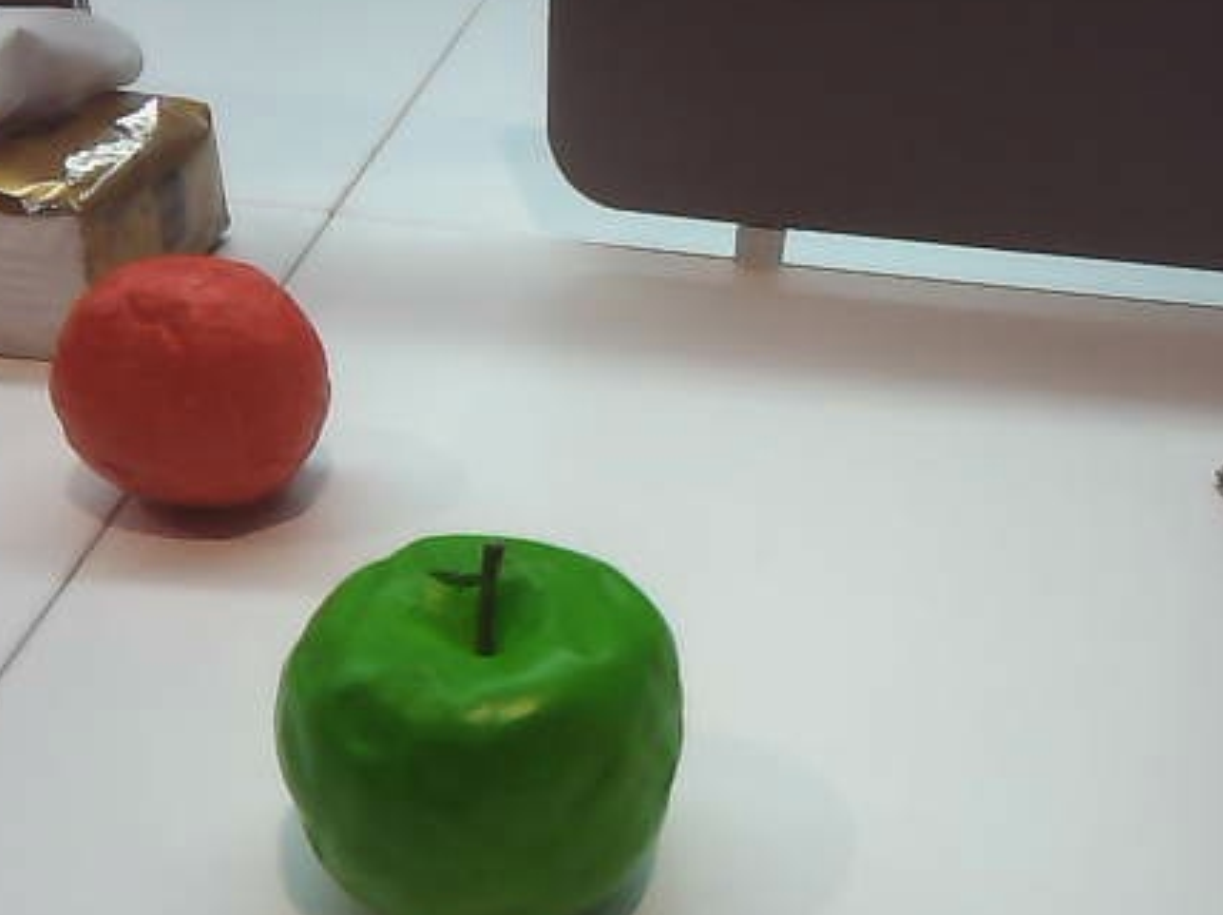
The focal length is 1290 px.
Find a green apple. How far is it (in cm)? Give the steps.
Position in the image: (483, 739)
Endpoints: (276, 692), (672, 791)
Apparent size = sqrt((672 - 276)**2 + (791 - 692)**2) = 408 px
Physical size ~ 7.9 cm
Depth = focal length * physical size / apparent size = 1290 * 7.9 / 408 = 25.0 cm
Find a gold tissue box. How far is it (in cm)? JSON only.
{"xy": [7, 203], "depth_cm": 43.0}
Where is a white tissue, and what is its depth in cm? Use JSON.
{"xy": [41, 55], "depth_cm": 46.6}
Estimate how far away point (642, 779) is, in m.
0.25
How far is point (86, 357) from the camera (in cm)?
35.1
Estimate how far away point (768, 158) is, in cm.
59.1
